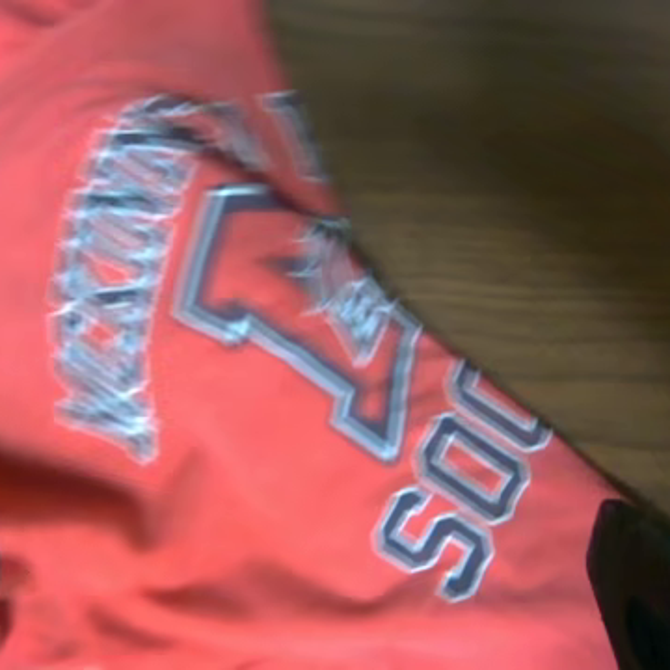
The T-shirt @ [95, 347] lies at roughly 25.6 centimetres from the camera.
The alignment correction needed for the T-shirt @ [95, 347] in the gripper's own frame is 8.2 centimetres to the left and 4.1 centimetres down.
